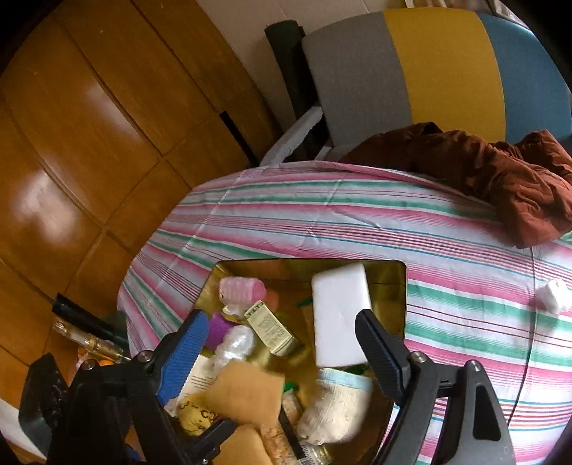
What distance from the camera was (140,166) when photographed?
2.370ft

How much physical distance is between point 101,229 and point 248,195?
621mm

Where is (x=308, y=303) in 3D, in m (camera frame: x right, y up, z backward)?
(0.034, -0.064, -0.260)

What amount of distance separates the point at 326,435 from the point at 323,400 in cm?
3.4

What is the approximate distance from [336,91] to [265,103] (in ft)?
2.074

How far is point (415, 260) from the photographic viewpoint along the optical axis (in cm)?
23.5

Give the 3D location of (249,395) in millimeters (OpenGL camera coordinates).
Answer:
(-30, -142, -180)

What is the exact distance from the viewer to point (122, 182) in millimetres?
676

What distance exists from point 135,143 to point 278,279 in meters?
0.840

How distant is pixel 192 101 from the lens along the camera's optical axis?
0.816 meters

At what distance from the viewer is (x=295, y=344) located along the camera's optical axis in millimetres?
241

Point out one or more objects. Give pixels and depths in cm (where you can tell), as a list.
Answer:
- small white wad [554,295]
- white foam block [340,311]: 20.2 cm
- box [393,286]: 22.1 cm
- brown cloth [501,179]
- chair [429,72]

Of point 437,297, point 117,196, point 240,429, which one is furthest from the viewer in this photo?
point 117,196

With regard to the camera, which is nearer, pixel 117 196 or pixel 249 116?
pixel 117 196

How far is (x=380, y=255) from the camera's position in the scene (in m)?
0.265

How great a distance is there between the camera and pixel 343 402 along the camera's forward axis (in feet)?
0.482

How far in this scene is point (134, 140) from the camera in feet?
2.197

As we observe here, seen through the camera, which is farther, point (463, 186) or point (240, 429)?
point (463, 186)
